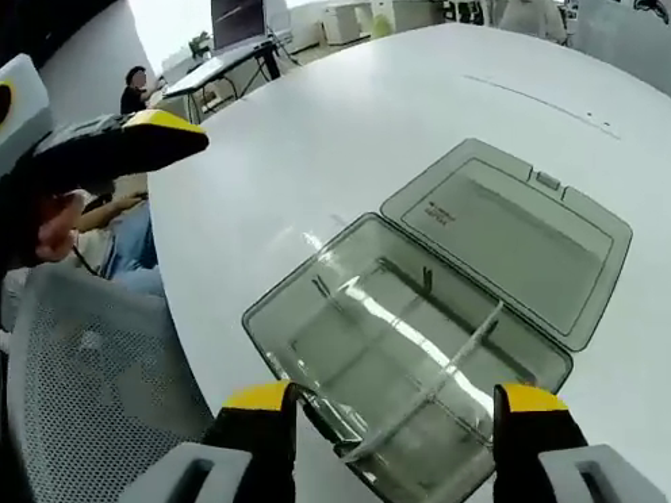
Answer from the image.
> Pixel (351, 95) or pixel (418, 357): which one is farther away from the camera?
pixel (351, 95)
> Estimate, in the real 3D scene, the distance from pixel (351, 95) to pixel (583, 264).
44.6 centimetres
> Which object lies further away from the lens, pixel (267, 399) or pixel (246, 194)?
pixel (246, 194)
> How far is pixel (267, 399) from pixel (246, 194)?
29.3 centimetres
> Between pixel (418, 357) and pixel (415, 146), what's the distance?
24.0 centimetres
> Pixel (415, 146) — depth?
30.8 centimetres
> How far does the camera sit from pixel (583, 264)?
14.5 centimetres
> What's the depth of pixel (345, 191) in this frame?
29.0 centimetres
